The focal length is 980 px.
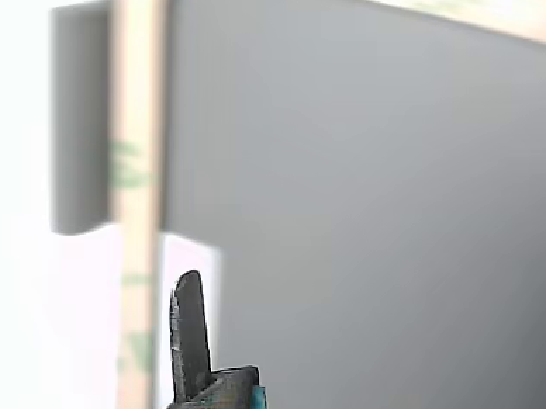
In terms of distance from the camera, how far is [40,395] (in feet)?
1.152

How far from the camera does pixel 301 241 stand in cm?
24.3

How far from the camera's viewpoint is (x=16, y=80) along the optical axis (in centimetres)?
31.4

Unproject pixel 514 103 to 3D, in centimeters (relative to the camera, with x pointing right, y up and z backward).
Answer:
(5.3, 2.2, -20.8)

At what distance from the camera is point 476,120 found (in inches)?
8.38

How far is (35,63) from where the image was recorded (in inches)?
12.13

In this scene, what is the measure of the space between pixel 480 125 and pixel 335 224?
4.6 cm

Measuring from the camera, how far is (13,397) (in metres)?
0.358

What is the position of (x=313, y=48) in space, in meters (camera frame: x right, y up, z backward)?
(0.009, 0.037, -0.228)

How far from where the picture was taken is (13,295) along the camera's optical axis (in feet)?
1.121

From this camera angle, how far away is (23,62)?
310 mm

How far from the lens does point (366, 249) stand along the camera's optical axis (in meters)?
0.236

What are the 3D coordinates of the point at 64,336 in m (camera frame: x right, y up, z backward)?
(-0.075, -0.047, -0.337)
